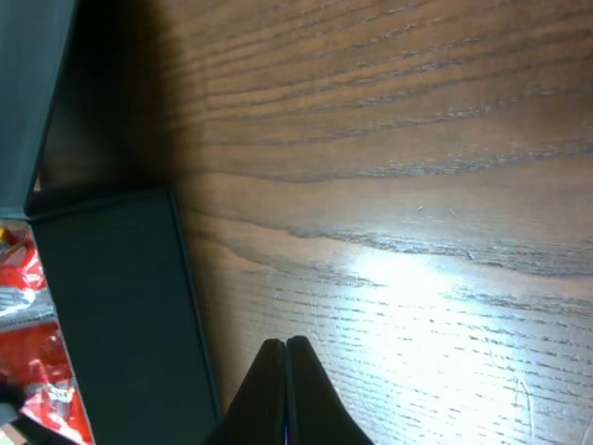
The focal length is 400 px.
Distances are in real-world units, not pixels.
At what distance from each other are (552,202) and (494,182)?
0.02m

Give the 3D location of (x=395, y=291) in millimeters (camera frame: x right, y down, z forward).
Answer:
(41, 28, 166)

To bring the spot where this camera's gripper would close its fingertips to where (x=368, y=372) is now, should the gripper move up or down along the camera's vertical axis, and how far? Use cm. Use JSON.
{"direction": "down", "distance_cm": 3.5}

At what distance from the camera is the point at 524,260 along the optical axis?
13.5 cm

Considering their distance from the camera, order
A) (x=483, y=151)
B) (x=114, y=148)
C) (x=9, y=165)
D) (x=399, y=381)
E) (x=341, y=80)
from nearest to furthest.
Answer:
(x=483, y=151), (x=341, y=80), (x=399, y=381), (x=9, y=165), (x=114, y=148)

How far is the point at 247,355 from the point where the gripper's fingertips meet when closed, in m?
0.15

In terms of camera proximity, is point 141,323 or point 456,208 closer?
point 456,208

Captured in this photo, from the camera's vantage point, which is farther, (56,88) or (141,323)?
(141,323)

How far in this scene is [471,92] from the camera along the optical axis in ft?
0.43

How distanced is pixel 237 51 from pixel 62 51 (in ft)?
0.28

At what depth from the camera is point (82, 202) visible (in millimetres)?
198

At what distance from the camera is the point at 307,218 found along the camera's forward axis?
183mm

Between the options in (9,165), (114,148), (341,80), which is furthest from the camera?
(114,148)

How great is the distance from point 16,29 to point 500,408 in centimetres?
31.8

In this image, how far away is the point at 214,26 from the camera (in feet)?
0.61

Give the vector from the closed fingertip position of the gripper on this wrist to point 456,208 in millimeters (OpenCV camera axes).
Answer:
(60, -39, 48)

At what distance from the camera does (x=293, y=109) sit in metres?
0.17

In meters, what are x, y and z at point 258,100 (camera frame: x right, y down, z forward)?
(-0.017, -0.055, 0.181)

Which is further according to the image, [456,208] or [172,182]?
[172,182]

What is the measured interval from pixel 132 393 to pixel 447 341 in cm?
16.6

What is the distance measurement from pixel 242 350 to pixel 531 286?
0.524 feet

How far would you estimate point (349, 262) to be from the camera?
17.6cm

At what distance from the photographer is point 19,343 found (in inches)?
8.56

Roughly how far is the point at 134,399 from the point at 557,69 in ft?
0.78

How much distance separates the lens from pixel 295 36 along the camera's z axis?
16.2cm

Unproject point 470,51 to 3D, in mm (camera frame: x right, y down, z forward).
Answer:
(54, -54, 127)

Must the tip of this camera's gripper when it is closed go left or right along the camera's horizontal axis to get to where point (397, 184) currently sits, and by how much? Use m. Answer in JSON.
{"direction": "right", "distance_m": 0.042}
